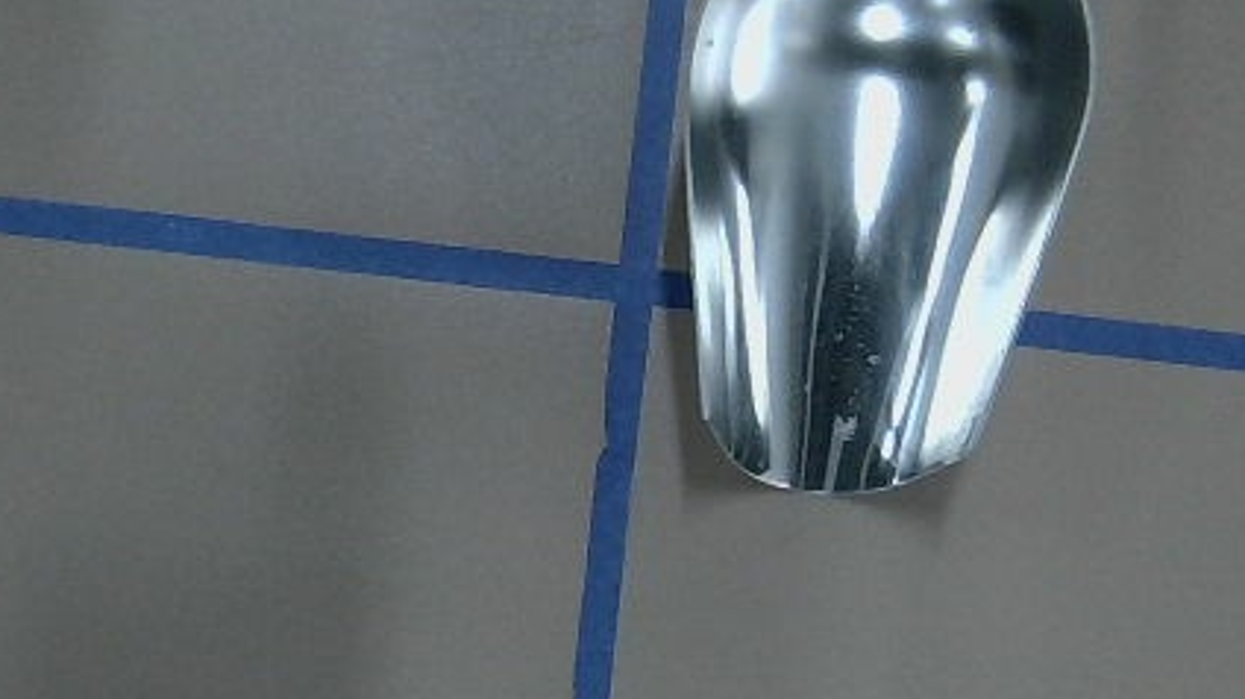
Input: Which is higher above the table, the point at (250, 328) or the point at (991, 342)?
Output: The point at (991, 342).
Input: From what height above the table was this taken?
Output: 35.5 centimetres.
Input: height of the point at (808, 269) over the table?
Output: 2.4 centimetres.
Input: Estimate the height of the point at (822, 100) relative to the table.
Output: 3.0 centimetres.
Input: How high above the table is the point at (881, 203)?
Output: 2.9 centimetres.
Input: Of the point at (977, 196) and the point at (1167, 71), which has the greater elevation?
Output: The point at (977, 196).
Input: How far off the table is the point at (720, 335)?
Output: 1.6 centimetres.
